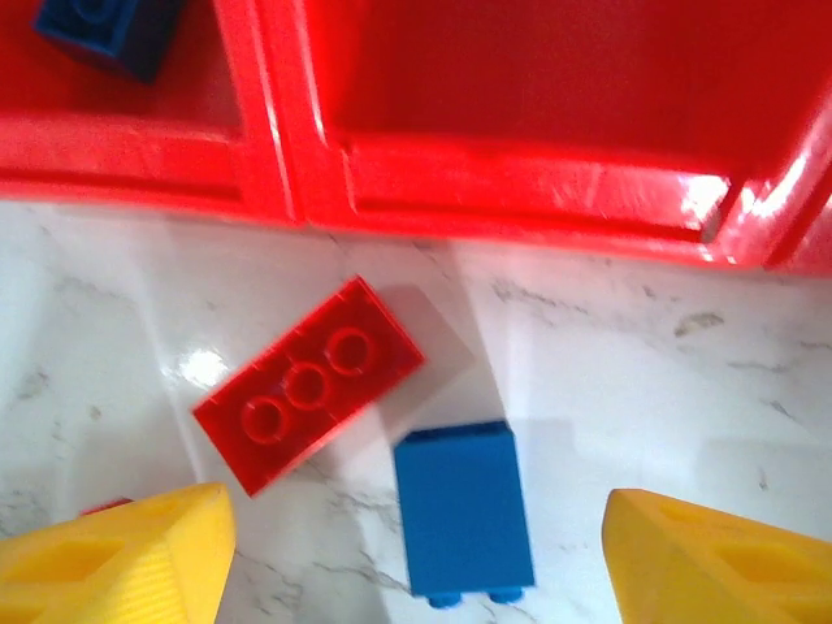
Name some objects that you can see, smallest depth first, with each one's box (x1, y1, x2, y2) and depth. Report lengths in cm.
- blue toy brick: [394, 421, 534, 608]; 12.8 cm
- red toy brick: [194, 278, 424, 495]; 14.6 cm
- red plastic tray: [0, 0, 832, 273]; 15.7 cm
- blue toy brick: [35, 0, 183, 83]; 17.0 cm

